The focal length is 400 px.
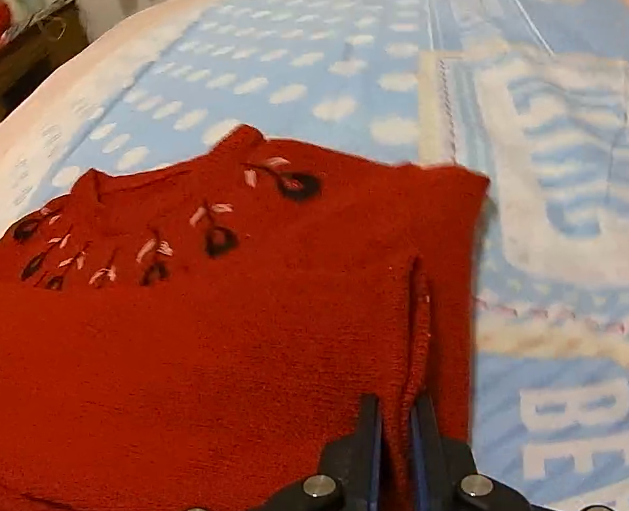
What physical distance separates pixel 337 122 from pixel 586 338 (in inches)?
7.84

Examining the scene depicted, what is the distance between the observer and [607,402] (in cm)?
11.0

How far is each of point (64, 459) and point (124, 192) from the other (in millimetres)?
193

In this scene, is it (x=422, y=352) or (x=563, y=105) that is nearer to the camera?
(x=422, y=352)

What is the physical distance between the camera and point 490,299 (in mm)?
154

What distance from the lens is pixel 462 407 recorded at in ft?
0.396

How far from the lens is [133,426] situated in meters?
0.129

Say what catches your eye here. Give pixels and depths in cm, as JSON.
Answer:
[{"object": "large printed emblem", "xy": [616, 219], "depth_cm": 16.2}]

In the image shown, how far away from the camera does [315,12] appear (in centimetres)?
48.1

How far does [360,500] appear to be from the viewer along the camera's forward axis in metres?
0.067

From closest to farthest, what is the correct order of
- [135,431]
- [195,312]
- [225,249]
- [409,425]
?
[409,425]
[135,431]
[195,312]
[225,249]

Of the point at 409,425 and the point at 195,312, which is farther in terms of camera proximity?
the point at 195,312

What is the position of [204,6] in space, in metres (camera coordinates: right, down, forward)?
(-0.245, -0.505, 0.683)

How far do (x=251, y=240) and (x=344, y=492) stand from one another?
14.4 cm

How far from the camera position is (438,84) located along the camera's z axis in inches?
10.78

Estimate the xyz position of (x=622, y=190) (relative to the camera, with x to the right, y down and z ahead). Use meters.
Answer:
(0.167, -0.042, 0.173)

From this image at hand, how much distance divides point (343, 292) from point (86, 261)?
184 mm

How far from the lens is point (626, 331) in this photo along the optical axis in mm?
125
